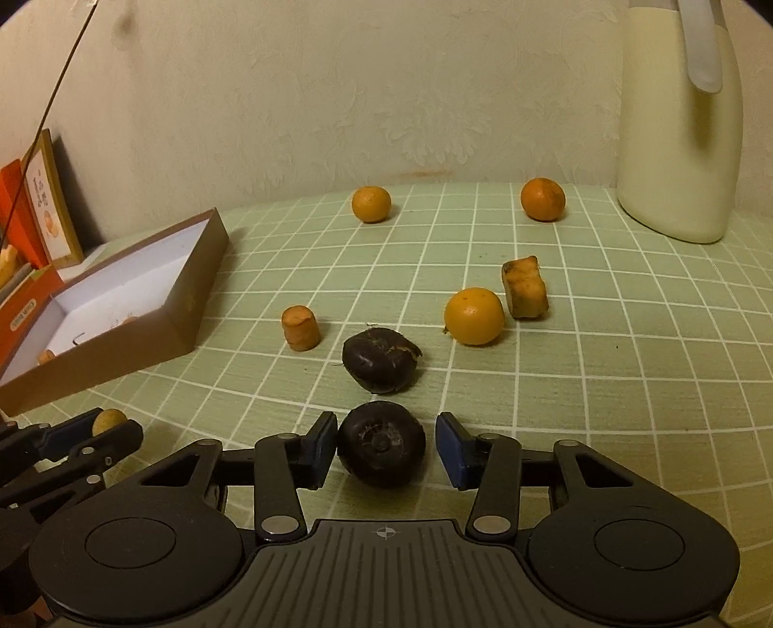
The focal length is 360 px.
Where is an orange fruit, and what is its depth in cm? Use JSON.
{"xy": [473, 317], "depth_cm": 19.2}
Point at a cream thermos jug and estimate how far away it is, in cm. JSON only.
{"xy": [677, 197], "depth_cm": 22.1}
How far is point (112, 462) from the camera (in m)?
0.15
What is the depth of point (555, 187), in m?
0.28
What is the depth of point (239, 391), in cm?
21.9
